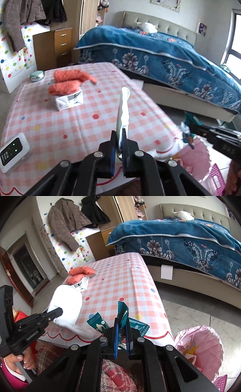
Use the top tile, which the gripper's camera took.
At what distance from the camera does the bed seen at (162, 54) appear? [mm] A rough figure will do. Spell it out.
five hundred thirty-one millimetres
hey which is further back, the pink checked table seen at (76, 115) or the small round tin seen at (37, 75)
the small round tin
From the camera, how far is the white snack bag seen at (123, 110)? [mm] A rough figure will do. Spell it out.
one hundred nine millimetres
